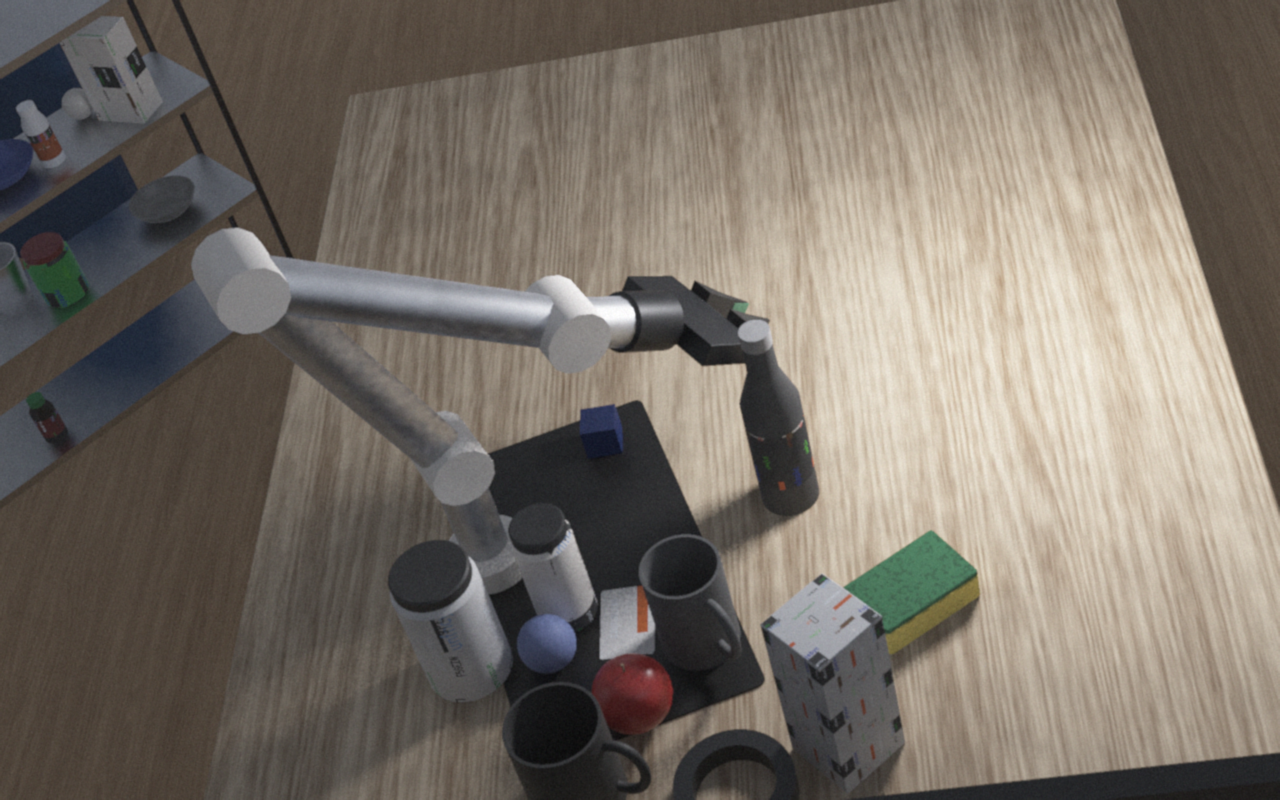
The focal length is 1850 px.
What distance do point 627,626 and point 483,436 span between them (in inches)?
13.44

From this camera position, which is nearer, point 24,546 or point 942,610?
point 942,610

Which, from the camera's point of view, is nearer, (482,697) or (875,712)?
(875,712)

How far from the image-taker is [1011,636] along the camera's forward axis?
1.72 m

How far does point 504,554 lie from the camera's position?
186.9 cm

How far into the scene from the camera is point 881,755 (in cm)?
163.9

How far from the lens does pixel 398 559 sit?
1.73 meters

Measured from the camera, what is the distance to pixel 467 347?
2167 millimetres

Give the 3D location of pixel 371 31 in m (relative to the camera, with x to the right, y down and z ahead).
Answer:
(-0.603, -0.827, 4.152)

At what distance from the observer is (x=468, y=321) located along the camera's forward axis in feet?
5.39

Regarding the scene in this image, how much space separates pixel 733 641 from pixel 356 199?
3.246 ft

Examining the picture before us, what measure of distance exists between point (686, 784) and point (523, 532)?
0.28 m

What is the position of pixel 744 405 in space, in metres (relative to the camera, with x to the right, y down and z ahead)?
(0.101, 0.005, 1.792)

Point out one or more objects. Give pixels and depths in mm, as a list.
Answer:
- ball (546, 643): 1756 mm
- mug (561, 735): 1694 mm

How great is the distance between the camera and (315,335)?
1613 mm

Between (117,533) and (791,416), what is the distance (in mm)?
1734

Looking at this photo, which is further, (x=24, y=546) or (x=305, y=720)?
(x=24, y=546)

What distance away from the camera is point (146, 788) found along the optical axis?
9.035ft
